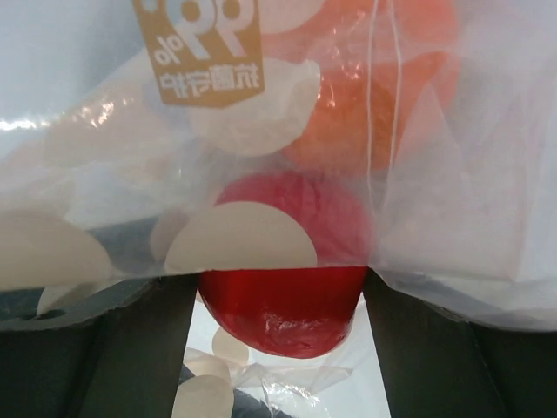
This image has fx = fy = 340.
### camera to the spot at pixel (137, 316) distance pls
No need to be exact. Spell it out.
Nine centimetres

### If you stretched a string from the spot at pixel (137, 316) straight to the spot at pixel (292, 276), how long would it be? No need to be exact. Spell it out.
Five centimetres

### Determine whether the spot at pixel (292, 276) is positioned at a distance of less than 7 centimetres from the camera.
Nope

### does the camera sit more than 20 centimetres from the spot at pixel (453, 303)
Nope

